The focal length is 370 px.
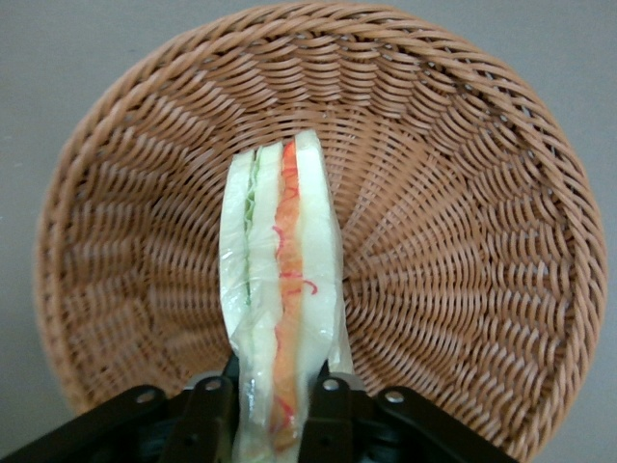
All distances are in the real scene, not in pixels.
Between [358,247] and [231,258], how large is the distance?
101 millimetres

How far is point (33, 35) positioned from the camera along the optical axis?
224mm

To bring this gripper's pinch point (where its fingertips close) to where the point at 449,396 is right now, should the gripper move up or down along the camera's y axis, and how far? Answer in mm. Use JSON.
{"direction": "down", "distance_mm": 51}

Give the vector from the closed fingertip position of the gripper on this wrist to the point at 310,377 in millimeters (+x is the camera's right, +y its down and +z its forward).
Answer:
(12, -5, -37)

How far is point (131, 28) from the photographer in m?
0.222

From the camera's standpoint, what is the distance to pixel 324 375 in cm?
12.7

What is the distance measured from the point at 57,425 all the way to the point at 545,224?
34.7 cm

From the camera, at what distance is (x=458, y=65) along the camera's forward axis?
168 mm

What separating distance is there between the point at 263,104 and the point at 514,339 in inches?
7.86

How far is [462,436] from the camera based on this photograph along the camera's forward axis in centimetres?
9.2

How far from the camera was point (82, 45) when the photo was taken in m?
0.225

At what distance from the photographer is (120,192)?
0.207 m

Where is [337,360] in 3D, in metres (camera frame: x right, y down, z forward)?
(0.009, 0.044, 0.132)

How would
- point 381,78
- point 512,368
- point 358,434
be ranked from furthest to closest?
1. point 512,368
2. point 381,78
3. point 358,434

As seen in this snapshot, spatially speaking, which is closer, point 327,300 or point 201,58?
point 327,300

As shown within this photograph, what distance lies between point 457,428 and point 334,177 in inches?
6.07

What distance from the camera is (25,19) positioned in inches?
8.76

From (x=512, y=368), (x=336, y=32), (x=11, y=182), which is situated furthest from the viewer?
(x=11, y=182)

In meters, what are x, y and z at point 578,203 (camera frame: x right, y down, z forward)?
(0.129, -0.016, 0.178)

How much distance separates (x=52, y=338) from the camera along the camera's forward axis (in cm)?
20.0

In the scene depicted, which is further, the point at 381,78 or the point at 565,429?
the point at 565,429

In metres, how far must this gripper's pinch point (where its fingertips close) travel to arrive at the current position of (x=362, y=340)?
0.090

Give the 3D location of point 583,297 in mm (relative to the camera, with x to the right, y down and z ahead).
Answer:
(135, 30, 184)

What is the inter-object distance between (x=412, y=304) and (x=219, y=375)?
145 millimetres

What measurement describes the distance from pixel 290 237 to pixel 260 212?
1.7cm

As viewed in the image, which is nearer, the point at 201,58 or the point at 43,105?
the point at 201,58

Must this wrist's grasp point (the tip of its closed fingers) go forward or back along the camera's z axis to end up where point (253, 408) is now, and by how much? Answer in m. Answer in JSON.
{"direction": "back", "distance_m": 0.040}
